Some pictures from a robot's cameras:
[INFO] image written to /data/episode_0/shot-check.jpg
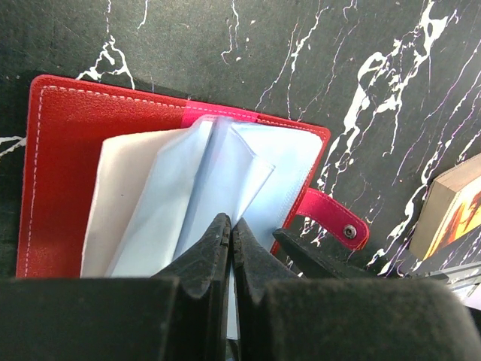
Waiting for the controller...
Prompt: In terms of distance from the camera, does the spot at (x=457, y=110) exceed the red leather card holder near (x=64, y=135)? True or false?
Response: True

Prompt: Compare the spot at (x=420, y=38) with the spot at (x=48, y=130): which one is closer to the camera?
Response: The spot at (x=48, y=130)

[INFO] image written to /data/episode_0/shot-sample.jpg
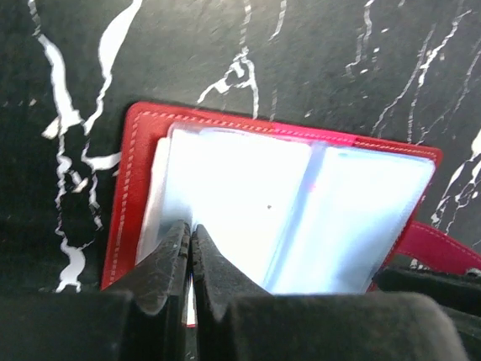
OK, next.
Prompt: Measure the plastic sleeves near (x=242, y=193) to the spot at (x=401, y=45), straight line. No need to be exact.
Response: 91 millimeters

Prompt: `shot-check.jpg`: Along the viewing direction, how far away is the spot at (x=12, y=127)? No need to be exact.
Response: 119 millimeters

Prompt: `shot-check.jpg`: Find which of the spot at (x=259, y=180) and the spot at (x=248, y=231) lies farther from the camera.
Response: The spot at (x=259, y=180)

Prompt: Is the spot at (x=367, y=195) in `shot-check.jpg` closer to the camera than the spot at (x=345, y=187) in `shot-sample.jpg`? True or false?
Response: False

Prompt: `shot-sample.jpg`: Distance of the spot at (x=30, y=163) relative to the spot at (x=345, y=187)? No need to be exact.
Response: 132 millimeters

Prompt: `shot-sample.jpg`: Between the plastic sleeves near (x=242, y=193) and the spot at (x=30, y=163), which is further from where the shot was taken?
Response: The plastic sleeves near (x=242, y=193)

